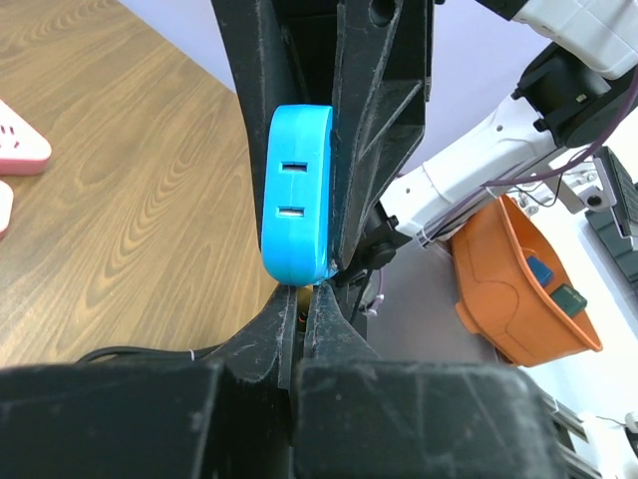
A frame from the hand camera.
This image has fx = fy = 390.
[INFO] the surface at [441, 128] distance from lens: 744 millimetres
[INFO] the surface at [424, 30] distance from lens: 135 millimetres
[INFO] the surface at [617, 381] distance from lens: 1526 millimetres
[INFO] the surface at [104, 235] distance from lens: 385 millimetres
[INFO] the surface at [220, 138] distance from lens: 599 millimetres
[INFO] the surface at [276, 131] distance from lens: 114 millimetres
